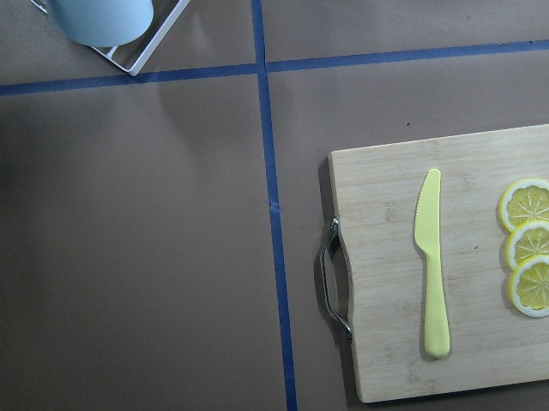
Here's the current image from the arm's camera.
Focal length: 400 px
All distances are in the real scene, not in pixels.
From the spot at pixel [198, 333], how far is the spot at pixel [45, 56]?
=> Approx. 306 mm.
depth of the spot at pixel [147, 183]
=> Approx. 384 mm.
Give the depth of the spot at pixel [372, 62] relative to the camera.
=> Approx. 388 mm.
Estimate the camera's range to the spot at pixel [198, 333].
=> Approx. 382 mm.
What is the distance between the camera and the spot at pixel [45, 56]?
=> Approx. 384 mm.
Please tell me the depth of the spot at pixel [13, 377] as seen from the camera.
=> Approx. 378 mm.
